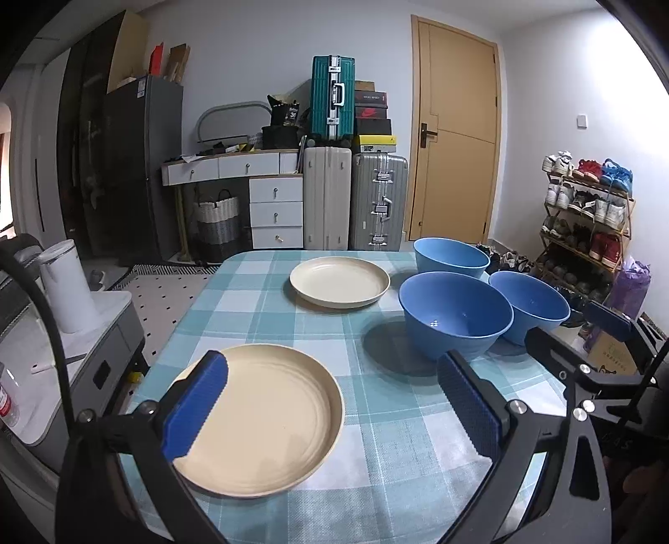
Query: Quick one: depth of the surface at <261, 244> in cm?
Result: 165.5 cm.
Query: How far does the surface at <278, 463> lie from the point of view of this shot in cm?
Result: 18.9 cm.
Query: Estimate the real-world distance between the surface at <261, 244> and the surface at <203, 190>. Report lengths in cm.
Result: 76.3 cm.
Query: Say how far the surface at <433, 478> is from the surface at <238, 484>. Report lengths in cm.
Result: 18.3 cm.
Query: Distance of the surface at <203, 190> from the lens in cm?
Result: 179.9 cm.
Query: If you stretched a string from the surface at <120, 295> straight to the surface at <369, 391>, how long would it be in cm?
Result: 74.6 cm.
Query: nearer the camera? the surface at <369, 391> or the surface at <433, 478>
Result: The surface at <433, 478>.
Query: Does the surface at <120, 295> fall at a range of less than 40 cm from the camera? (Y/N)
Result: N.
